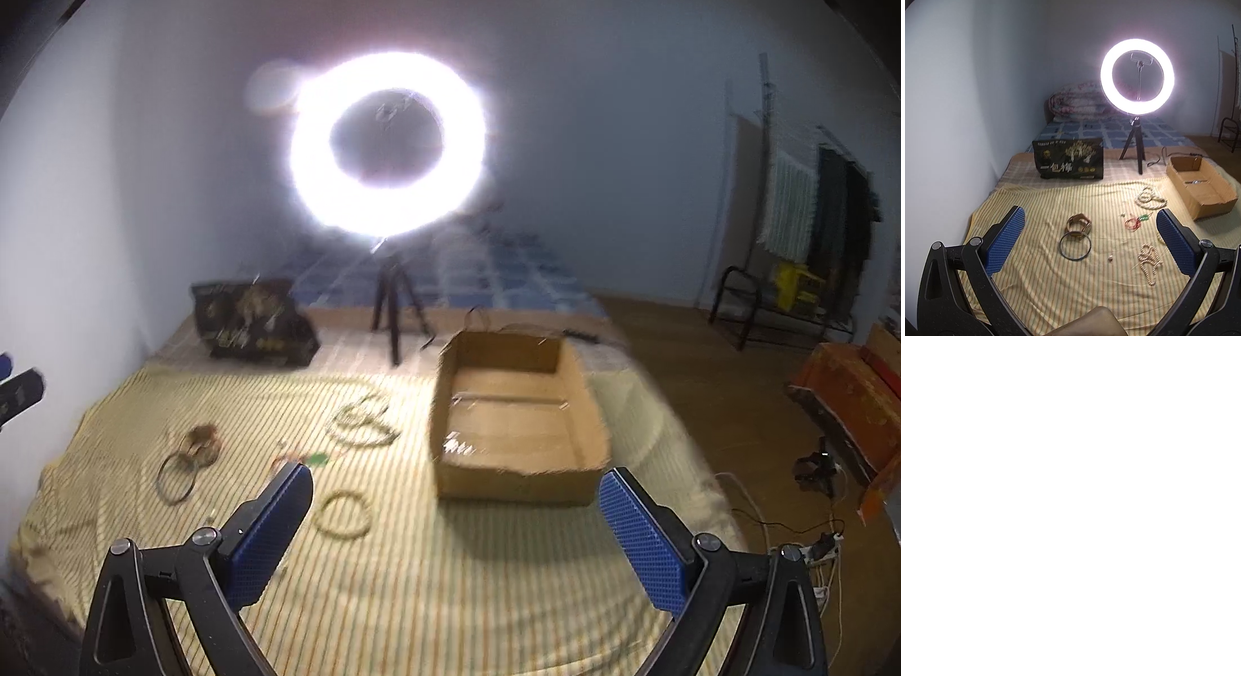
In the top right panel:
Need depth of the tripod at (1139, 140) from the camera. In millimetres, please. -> 561
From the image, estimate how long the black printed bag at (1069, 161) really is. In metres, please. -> 0.239
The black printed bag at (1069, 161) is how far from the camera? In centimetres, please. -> 53.3
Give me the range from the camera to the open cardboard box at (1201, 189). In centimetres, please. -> 44.4
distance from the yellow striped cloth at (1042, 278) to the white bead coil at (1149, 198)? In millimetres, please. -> 358
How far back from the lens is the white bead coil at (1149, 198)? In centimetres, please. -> 44.2
